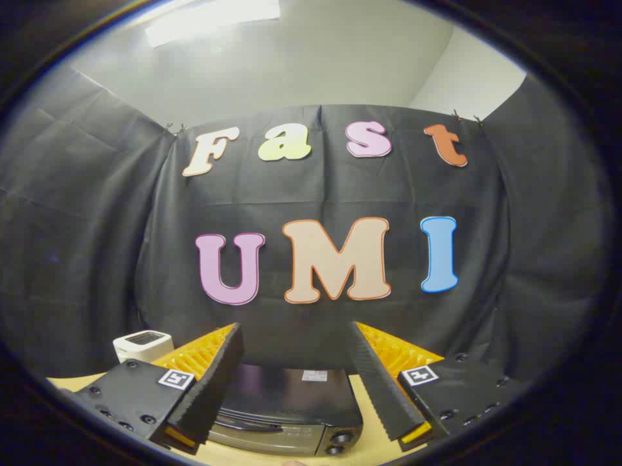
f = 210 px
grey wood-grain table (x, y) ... grey wood-grain table not visible
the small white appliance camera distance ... 38.9 centimetres
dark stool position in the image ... no dark stool in view
